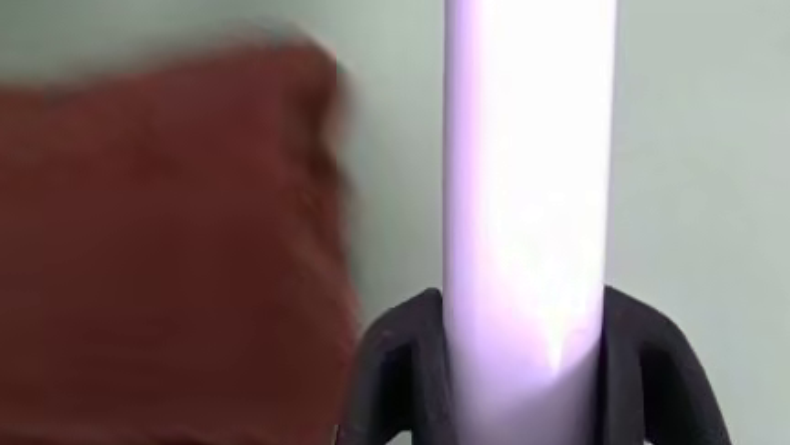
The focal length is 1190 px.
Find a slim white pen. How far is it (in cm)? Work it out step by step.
Position in the image: (512, 423)
Edges: (448, 306), (603, 310)
Apparent span = sqrt((603 - 448)^2 + (310 - 306)^2) = 155 px
Actual span: about 1.5 cm
Distance from the camera = focal length * actual span / apparent span = 1190 * 1.5 / 155 = 11.5 cm
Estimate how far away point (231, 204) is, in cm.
16.8
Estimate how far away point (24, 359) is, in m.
0.170
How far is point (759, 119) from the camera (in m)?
0.226
